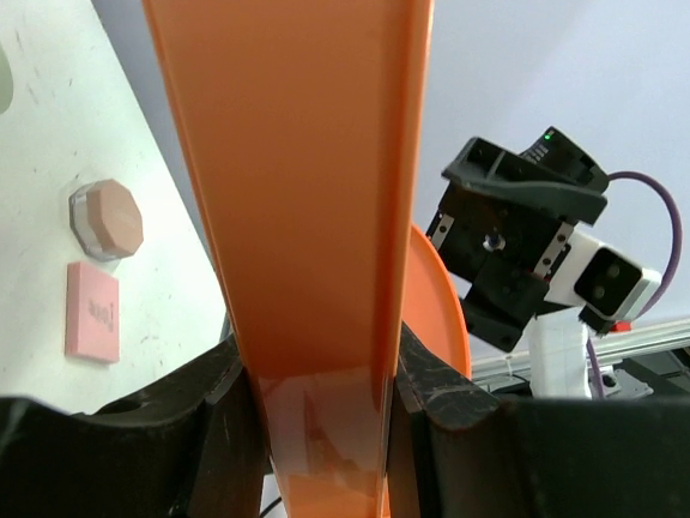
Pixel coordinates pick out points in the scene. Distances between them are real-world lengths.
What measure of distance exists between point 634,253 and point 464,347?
76.5 centimetres

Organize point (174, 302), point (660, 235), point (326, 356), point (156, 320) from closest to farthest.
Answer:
point (326, 356) < point (156, 320) < point (174, 302) < point (660, 235)

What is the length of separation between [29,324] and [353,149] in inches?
13.05

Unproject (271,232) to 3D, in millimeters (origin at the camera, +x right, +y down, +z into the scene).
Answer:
(-11, -4, 73)

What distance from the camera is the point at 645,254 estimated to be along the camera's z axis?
814 millimetres

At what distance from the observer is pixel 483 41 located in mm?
614

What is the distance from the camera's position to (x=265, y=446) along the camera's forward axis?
120 mm

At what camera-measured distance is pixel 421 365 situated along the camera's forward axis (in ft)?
0.315

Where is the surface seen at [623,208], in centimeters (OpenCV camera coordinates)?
(45.4, -8.3, 76.0)

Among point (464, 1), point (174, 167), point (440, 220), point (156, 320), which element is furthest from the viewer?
point (174, 167)

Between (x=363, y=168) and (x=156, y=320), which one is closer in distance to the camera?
(x=363, y=168)

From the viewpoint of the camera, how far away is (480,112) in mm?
666

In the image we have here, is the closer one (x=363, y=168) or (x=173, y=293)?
(x=363, y=168)

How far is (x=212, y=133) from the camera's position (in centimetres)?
6.3

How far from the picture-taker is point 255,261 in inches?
3.04

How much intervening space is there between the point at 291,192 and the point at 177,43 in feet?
0.078

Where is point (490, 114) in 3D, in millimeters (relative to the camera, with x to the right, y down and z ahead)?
(206, -204, 667)

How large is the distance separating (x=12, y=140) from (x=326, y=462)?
0.341m

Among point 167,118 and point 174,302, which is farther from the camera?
point 167,118

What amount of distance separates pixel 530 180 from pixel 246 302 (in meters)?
0.291

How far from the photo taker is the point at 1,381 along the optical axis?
0.917 feet

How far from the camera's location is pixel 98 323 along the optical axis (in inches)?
14.57

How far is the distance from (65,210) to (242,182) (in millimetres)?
376
